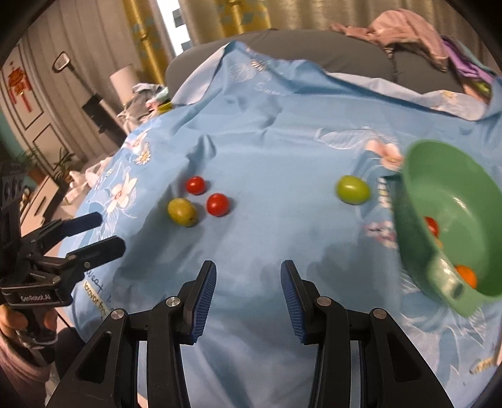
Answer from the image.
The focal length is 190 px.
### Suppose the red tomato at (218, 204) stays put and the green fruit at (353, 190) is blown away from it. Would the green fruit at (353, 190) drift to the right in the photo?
yes

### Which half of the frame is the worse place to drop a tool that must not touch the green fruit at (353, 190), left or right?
right

